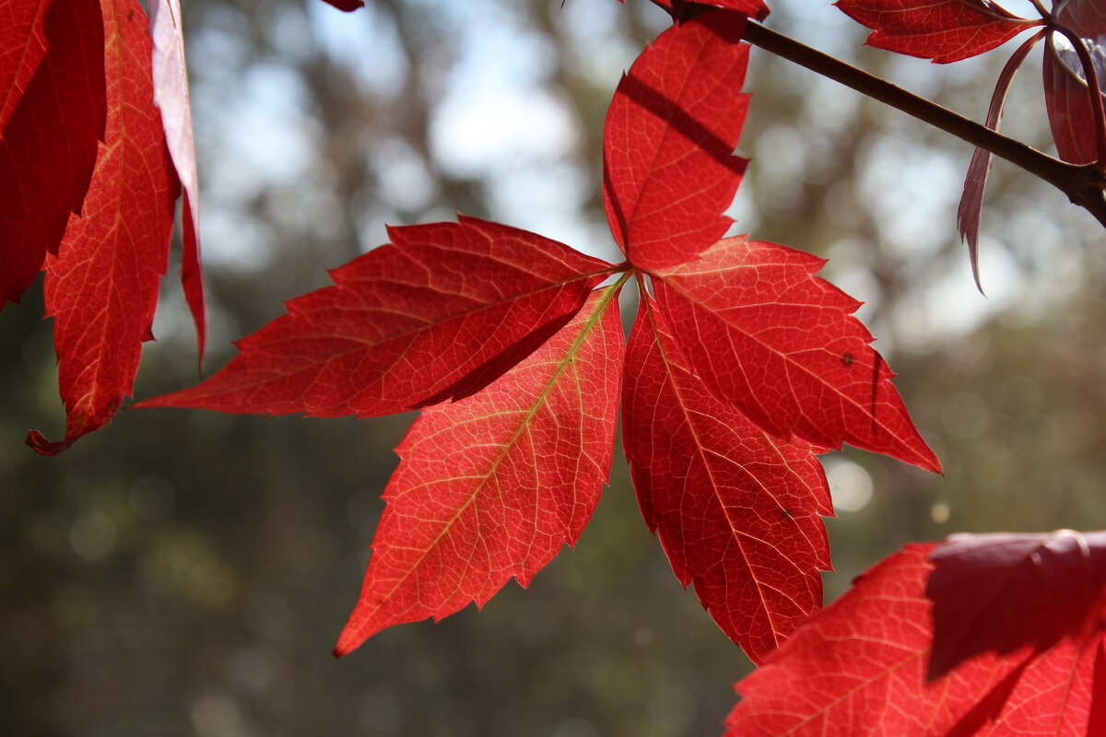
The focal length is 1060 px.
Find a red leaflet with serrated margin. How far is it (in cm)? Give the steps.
Position in the image: (405, 324)
Edges: (139, 403), (601, 261)
Size in pixels = sqrt((601 - 139)^2 + (403 - 261)^2) = 483 px
Real size: about 7.6 cm
Distance = focal length * real size / size in pixels = 1060 * 7.6 / 483 = 16.7 cm
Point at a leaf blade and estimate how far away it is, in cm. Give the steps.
Position in the image: (723, 497)
Edges: (642, 294), (792, 629)
Size in pixels = sqrt((792 - 642)^2 + (629 - 294)^2) = 367 px
Real size: about 6.4 cm
Distance = focal length * real size / size in pixels = 1060 * 6.4 / 367 = 18.5 cm
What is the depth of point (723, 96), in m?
0.154
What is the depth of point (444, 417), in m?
0.190
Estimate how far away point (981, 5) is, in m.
0.208
